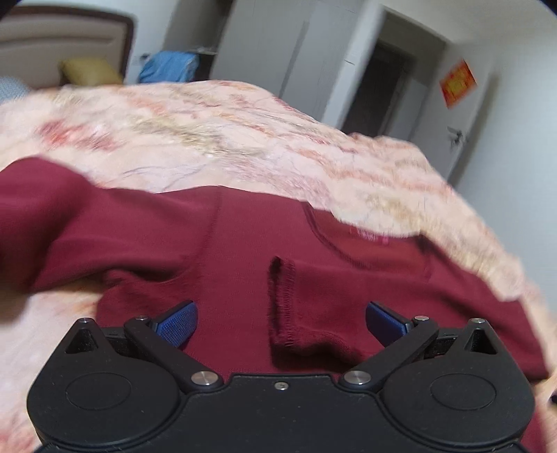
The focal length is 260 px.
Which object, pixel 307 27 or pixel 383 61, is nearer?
pixel 307 27

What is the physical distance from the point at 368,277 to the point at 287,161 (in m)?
0.318

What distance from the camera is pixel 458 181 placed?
2.053 m

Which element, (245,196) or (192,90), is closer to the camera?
(245,196)

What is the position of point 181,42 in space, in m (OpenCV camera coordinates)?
(-1.107, -2.167, 2.104)

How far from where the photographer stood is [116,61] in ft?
4.121

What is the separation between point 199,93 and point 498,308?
128.0cm

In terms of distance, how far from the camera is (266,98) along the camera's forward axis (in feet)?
4.217

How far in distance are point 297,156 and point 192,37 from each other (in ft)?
9.650

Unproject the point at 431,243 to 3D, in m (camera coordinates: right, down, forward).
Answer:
(0.208, 0.006, 0.318)

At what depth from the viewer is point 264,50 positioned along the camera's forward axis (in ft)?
7.036

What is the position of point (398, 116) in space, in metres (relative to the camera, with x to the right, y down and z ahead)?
(1.792, -1.870, 3.389)

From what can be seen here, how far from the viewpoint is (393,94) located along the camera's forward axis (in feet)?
11.560

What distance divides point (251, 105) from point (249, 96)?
15.2 cm

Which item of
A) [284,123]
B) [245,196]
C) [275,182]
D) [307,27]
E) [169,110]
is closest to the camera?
[245,196]

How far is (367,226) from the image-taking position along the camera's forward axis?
332 mm

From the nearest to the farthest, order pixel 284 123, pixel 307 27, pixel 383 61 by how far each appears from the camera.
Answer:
pixel 284 123, pixel 307 27, pixel 383 61

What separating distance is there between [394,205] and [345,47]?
250.0cm

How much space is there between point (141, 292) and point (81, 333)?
0.225 ft

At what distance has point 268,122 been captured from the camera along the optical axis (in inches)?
33.05

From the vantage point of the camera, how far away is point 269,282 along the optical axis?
18.7cm

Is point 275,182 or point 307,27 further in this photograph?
point 307,27

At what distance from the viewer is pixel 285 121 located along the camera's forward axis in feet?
3.155
